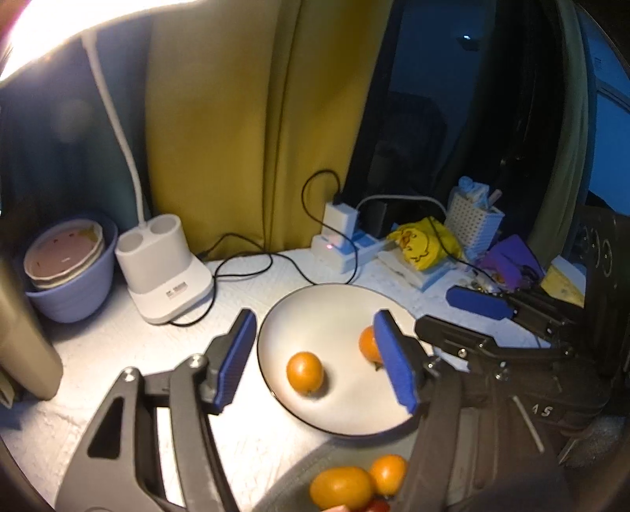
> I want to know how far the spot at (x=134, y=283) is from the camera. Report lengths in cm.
around 22.1 centimeters
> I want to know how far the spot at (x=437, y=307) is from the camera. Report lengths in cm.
around 31.4 centimeters
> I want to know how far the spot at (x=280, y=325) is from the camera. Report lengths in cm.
around 23.4 centimeters
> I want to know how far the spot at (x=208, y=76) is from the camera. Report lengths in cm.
around 17.0 centimeters
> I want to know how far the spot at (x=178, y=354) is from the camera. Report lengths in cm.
around 19.8 centimeters
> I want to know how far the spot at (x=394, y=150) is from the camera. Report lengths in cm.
around 44.1 centimeters
